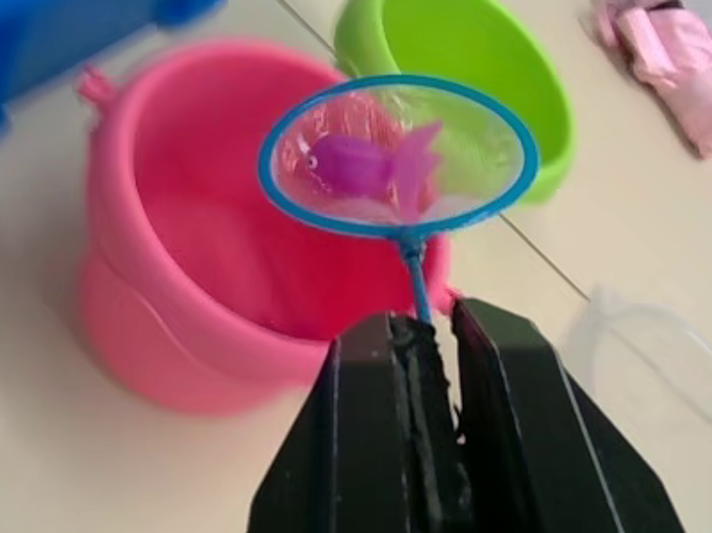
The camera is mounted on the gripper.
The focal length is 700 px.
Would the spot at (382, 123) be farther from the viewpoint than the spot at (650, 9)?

no

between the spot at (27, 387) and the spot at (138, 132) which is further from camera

the spot at (27, 387)

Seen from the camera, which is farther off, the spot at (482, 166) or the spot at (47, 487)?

the spot at (47, 487)

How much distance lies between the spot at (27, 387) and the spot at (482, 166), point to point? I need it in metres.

approximately 0.184 m

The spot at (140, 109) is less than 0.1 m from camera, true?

no

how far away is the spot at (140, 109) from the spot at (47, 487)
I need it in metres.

approximately 0.137 m

